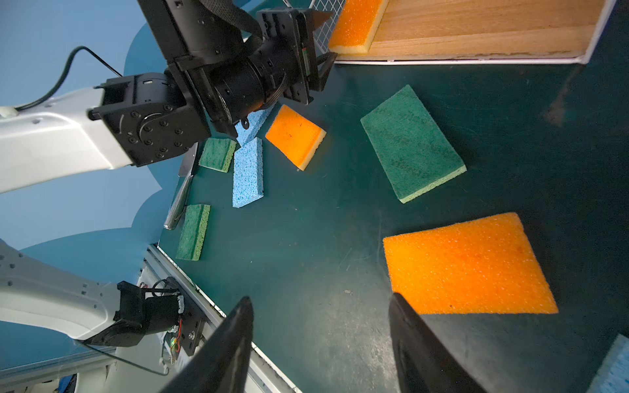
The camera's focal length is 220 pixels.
Prompt: In this image, which is closer: the orange sponge near (464, 268) or the blue sponge near (247, 157)?
Response: The orange sponge.

Prompt: I'm curious how long the green sponge near (420, 161) is. In inches, please.
Response: About 4.7 inches.

